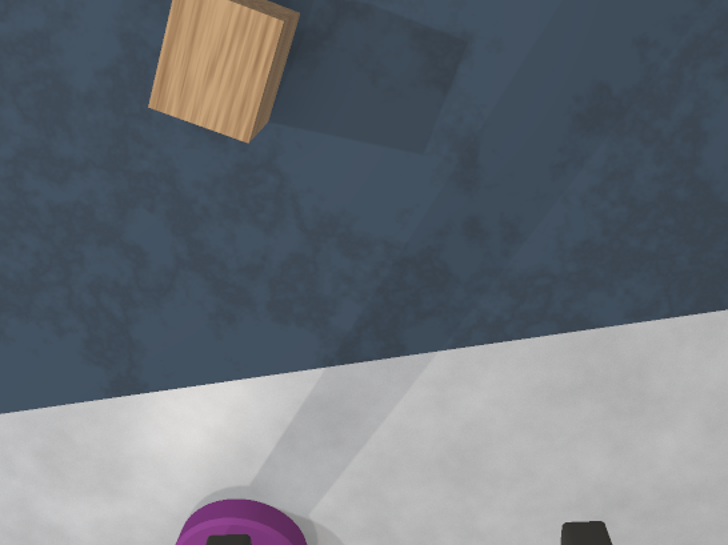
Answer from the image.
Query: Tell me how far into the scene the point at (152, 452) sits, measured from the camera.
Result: Its depth is about 474 mm.
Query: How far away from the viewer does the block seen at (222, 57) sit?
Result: I'd say 318 mm.
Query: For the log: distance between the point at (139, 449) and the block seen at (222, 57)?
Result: Looks like 276 mm.
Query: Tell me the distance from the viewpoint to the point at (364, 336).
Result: Roughly 426 mm from the viewpoint.
